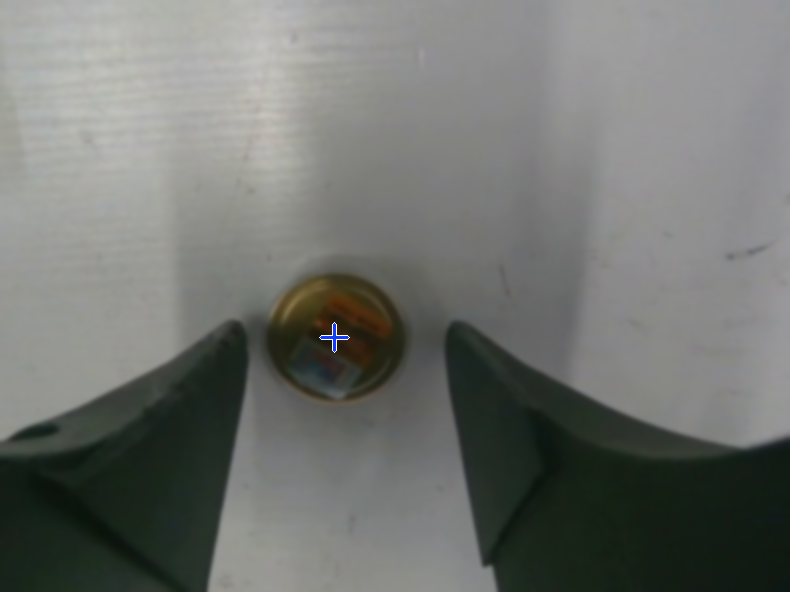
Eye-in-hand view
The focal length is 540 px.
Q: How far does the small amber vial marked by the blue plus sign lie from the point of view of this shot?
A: 0.138 metres
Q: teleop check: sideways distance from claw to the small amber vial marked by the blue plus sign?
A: left: 0.003 metres
